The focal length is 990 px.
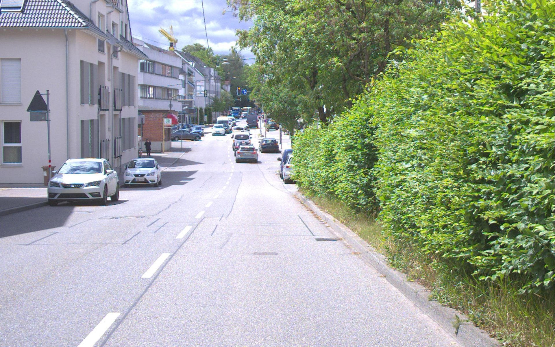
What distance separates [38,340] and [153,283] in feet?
12.6

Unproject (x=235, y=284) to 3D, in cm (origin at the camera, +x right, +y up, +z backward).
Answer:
(-49, -136, -1187)

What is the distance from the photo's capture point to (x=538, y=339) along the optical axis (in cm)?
678

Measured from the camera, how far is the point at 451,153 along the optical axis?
28.4ft

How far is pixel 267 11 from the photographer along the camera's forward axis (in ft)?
96.1

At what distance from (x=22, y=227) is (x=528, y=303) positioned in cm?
1569

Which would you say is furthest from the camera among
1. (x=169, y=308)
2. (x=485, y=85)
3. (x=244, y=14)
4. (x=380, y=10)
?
(x=244, y=14)

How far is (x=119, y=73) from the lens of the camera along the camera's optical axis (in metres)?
58.5

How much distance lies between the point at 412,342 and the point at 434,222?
1.47 m

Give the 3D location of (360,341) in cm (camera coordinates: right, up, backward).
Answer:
(71, -143, -832)

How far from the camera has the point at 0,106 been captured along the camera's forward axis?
4699 cm

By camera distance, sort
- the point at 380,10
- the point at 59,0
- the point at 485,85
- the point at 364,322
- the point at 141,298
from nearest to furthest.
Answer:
the point at 485,85 < the point at 364,322 < the point at 141,298 < the point at 380,10 < the point at 59,0

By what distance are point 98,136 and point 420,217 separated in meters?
42.7

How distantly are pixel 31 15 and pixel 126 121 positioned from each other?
641 inches

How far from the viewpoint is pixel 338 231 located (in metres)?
19.8

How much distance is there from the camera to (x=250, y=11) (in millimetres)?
31292

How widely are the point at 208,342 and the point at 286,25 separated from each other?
19626mm

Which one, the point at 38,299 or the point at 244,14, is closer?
the point at 38,299

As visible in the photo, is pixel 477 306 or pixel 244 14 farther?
pixel 244 14

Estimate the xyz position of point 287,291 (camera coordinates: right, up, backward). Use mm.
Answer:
(132, -1378, -11318)

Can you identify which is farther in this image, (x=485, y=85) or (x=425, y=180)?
(x=425, y=180)

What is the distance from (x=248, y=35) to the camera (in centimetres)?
3240

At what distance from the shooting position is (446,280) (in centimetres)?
1002
